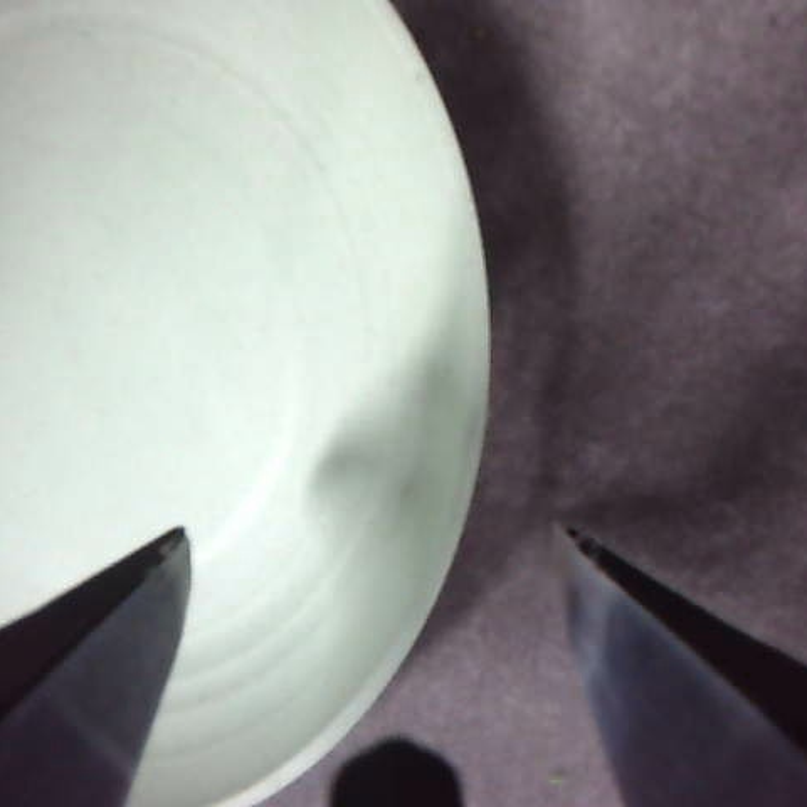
forward gap from the fingertips along the approach axis to the pale green plate at <137, 369>:
43 millimetres
the pale green plate at <137, 369> horizontal offset from tool tip:
55 millimetres to the left
Up/down to aim the jaws at the pale green plate at <137, 369> (camera frame):
up
